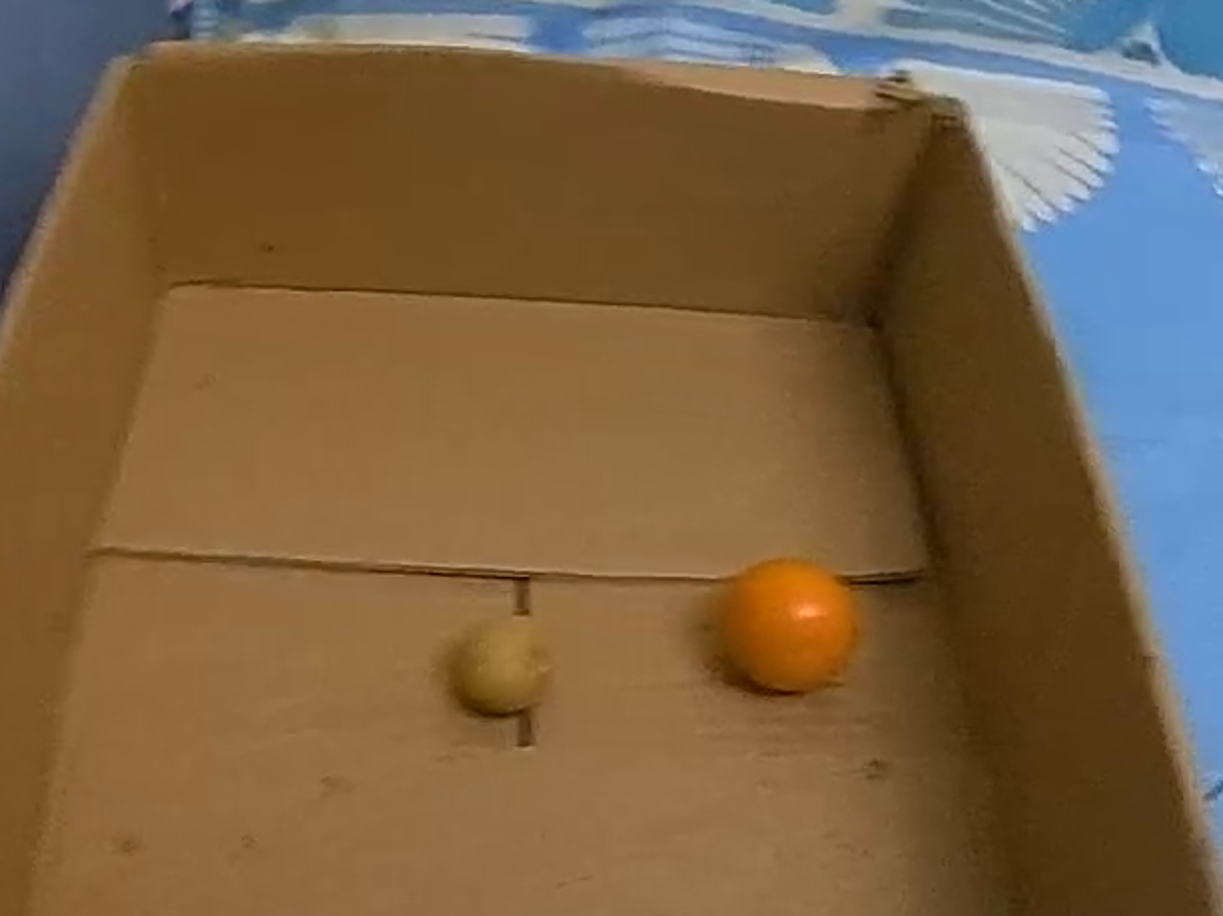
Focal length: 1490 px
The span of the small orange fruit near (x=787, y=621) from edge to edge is 4.0 centimeters.
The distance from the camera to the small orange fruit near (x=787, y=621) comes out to 42.2 centimeters.
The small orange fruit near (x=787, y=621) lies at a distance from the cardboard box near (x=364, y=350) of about 19.4 centimeters.
